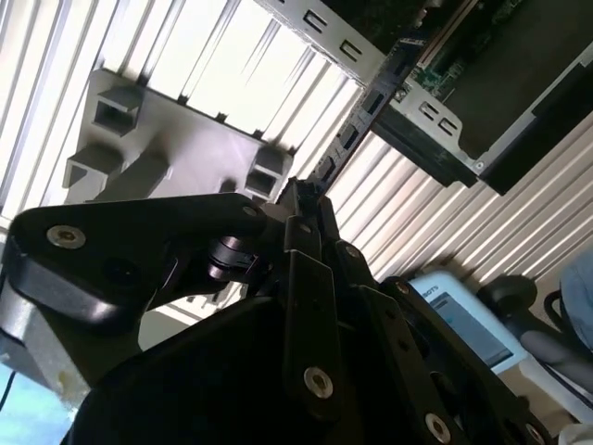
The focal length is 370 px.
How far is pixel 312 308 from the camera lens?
8.0 centimetres

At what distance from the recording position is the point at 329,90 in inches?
13.95

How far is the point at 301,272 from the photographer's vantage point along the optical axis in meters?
0.091

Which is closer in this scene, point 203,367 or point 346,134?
point 203,367

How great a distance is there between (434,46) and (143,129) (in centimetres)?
28.3

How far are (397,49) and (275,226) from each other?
8.2 centimetres

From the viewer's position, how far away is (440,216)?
0.423 meters

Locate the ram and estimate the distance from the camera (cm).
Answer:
[357,125], 14.4 cm

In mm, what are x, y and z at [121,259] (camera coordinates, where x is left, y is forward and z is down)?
(34, 72, 7)

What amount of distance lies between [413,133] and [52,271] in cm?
20.6

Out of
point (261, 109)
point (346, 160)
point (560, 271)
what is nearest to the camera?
point (346, 160)

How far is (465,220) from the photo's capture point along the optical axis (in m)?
0.427

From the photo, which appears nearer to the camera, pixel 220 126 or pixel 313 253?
pixel 313 253

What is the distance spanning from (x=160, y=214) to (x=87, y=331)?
0.033 metres

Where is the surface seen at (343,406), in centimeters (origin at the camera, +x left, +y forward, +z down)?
(-0.8, 6.1, 3.1)

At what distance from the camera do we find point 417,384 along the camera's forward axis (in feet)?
0.233

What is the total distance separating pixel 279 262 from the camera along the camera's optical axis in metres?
0.102

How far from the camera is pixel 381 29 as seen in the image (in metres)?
0.317
